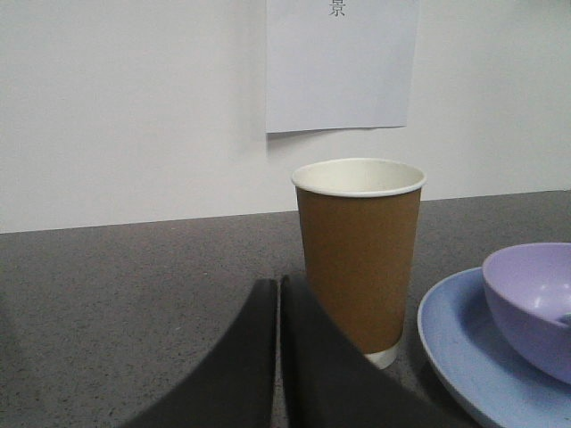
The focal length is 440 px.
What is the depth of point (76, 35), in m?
0.544
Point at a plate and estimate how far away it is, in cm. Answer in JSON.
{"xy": [447, 339], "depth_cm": 29.8}
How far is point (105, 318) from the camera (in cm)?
37.1
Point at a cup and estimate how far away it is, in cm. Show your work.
Position in the image: (359, 259)
Opposite edges: (303, 252), (411, 268)
Size in pixels = √((411 − 303)² + (268 − 252)²) = 109 px
Real size ≈ 6.9 cm
Distance = focal length × real size / size in pixels = 440 × 6.9 / 109 = 27.9 cm
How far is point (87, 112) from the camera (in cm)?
57.2
